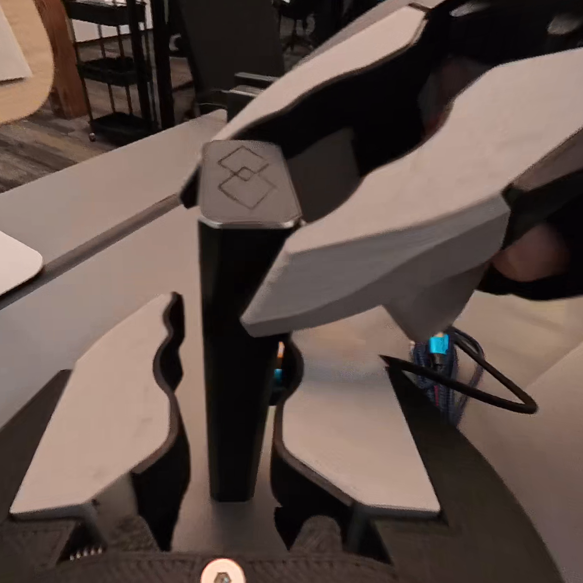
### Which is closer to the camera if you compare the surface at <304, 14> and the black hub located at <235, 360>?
The black hub located at <235, 360>, I think.

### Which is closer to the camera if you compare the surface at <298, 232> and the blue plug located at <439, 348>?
The surface at <298, 232>, I think.

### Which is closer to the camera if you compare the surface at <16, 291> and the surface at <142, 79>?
The surface at <16, 291>, I think.

